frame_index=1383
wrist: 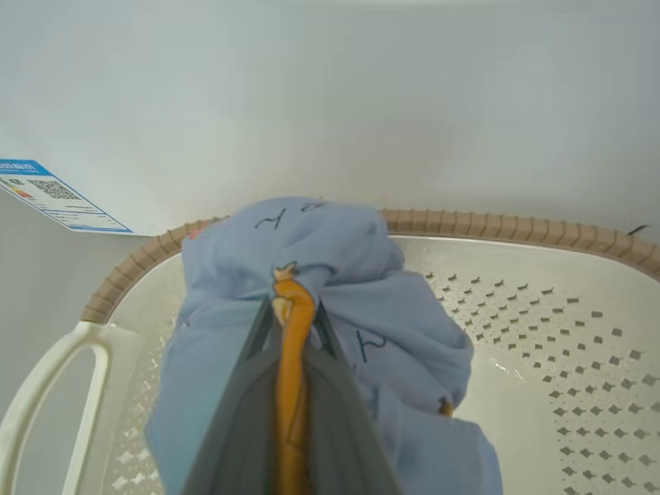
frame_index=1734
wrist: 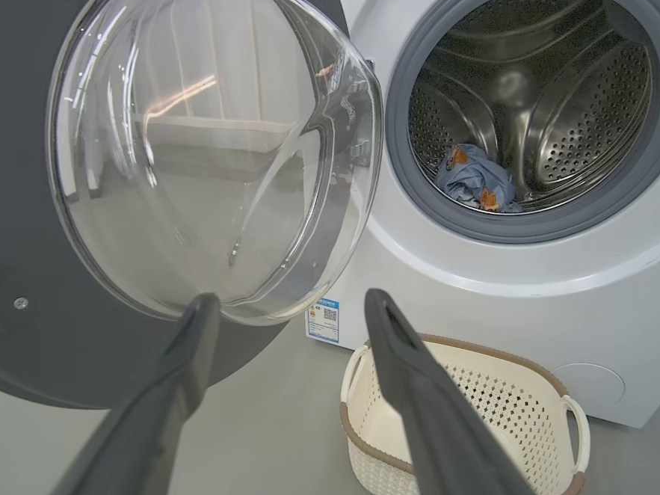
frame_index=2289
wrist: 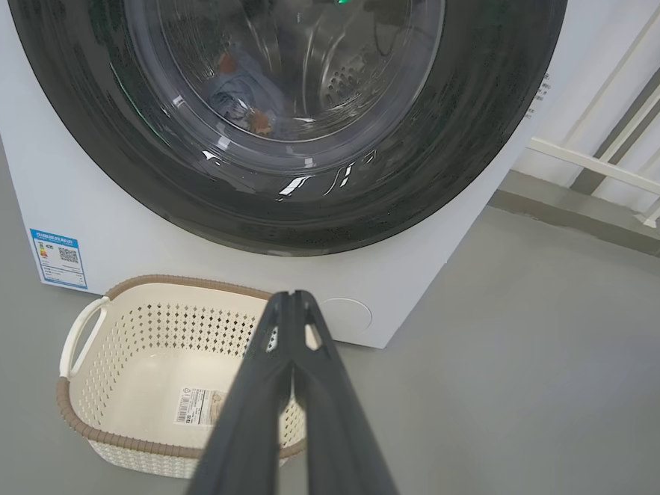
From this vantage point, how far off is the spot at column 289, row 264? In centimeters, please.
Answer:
50.8 centimeters.
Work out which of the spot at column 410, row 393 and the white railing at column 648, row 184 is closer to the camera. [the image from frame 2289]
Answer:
The spot at column 410, row 393.
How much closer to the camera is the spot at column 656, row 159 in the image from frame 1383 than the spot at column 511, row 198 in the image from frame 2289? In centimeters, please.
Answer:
115.3 centimeters.
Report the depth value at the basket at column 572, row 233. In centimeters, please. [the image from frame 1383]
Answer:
15.8 centimeters.
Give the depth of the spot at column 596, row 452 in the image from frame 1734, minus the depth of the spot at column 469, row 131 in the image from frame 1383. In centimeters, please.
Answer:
40.4 centimeters.
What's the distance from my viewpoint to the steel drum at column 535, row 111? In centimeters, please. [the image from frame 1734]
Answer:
68.4 centimeters.
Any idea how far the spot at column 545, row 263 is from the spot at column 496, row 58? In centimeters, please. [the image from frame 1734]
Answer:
40.2 centimeters.
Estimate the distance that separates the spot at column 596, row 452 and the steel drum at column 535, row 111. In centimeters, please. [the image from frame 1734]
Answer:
57.2 centimeters.
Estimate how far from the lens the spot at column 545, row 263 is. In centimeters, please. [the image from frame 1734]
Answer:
50.6 centimeters.
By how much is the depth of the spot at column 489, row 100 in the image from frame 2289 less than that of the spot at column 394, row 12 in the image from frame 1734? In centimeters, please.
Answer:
8.2 centimeters.
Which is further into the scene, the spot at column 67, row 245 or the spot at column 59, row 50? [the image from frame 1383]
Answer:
The spot at column 67, row 245.
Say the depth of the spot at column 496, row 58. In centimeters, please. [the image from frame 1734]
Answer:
66.8 centimeters.
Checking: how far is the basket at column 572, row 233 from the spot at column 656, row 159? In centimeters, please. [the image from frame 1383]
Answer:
4.9 centimeters.
